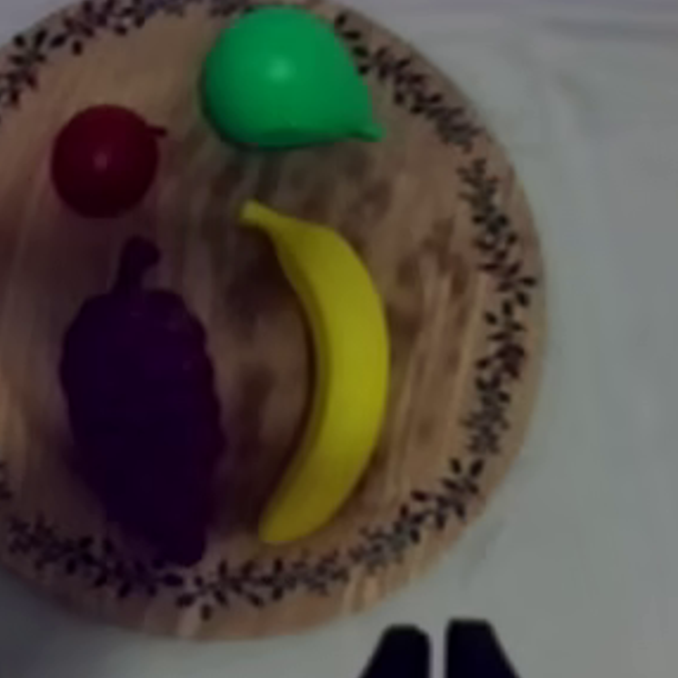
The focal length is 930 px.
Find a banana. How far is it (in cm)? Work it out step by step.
Location: (325, 394)
Endpoints: (313, 223), (329, 523)
Span in pixels = sqrt((329 - 313)^2 + (523 - 223)^2) = 300 px
Physical span: about 12.8 cm
Depth = focal length * physical span / span in pixels = 930 * 12.8 / 300 = 39.7 cm
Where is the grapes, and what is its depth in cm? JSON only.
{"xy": [141, 418], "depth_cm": 33.0}
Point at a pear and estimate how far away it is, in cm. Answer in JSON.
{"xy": [278, 84], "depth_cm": 35.5}
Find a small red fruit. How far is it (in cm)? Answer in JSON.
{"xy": [103, 164], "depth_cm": 33.5}
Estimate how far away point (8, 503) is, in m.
0.340
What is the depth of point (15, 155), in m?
0.350
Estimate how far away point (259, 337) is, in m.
0.394
